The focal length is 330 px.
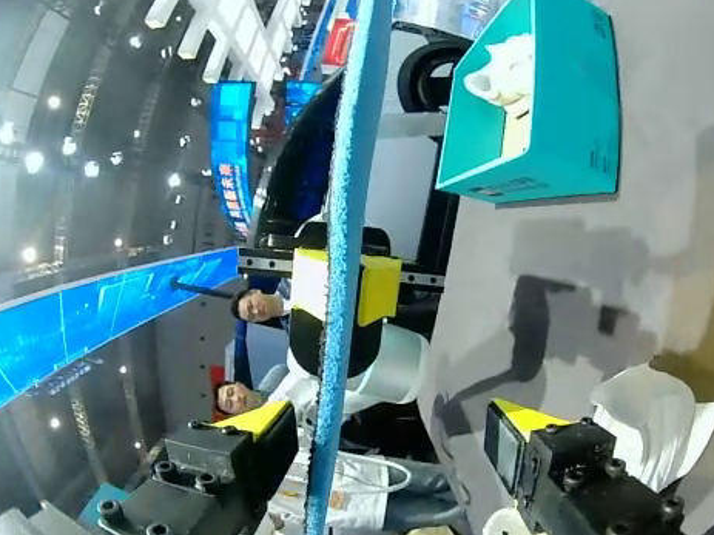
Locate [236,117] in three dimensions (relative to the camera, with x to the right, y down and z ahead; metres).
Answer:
(-2.442, -2.978, 5.737)

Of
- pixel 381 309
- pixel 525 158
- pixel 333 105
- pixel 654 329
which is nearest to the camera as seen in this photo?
pixel 381 309

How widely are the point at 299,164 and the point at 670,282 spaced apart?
271.1 cm

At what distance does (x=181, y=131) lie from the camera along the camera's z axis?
5382 mm

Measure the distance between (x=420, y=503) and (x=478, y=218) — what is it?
132.0 cm

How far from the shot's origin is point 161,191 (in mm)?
5385

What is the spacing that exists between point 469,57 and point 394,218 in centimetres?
210.3

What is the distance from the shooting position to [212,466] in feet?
0.228

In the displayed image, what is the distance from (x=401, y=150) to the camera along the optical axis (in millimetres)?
2566

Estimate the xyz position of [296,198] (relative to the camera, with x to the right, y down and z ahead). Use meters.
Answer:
(-0.523, -0.598, 2.749)

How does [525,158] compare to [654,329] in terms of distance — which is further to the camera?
[525,158]

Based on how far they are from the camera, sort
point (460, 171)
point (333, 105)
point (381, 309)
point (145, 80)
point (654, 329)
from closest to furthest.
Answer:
point (381, 309)
point (654, 329)
point (460, 171)
point (333, 105)
point (145, 80)

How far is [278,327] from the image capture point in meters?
2.758

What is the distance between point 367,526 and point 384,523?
0.298ft

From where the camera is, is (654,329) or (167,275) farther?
(167,275)

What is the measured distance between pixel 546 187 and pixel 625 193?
0.118 m

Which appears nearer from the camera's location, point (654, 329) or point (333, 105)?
point (654, 329)

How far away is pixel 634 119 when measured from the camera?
25.6 centimetres

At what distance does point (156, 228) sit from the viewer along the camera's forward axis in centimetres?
552.5

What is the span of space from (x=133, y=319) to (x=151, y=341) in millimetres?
719

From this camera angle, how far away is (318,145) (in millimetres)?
2647

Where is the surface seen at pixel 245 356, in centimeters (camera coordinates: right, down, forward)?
(-105.0, 81.3, 285.2)

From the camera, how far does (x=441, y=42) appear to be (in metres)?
2.453
